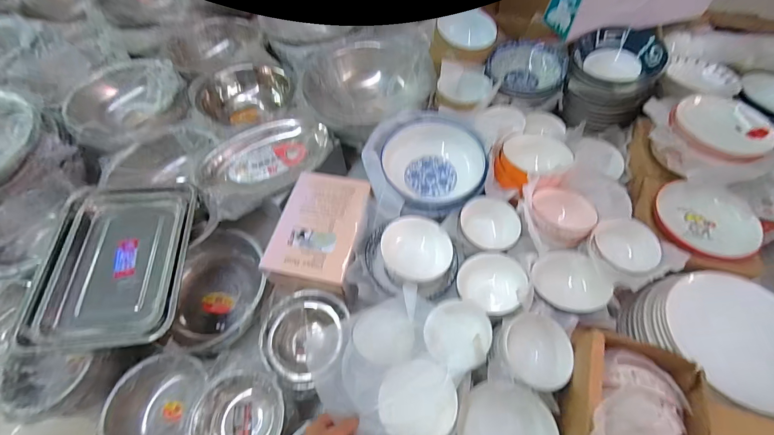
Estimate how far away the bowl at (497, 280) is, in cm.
64.4
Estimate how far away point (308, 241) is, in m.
0.698
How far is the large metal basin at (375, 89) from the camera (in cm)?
98.4
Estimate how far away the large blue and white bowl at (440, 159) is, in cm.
81.2
